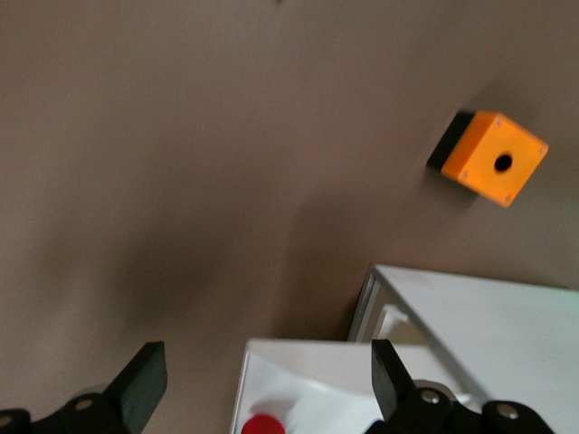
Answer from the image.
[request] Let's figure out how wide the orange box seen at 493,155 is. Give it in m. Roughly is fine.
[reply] 0.10 meters
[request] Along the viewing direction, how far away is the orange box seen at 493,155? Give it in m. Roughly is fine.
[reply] 0.36 meters
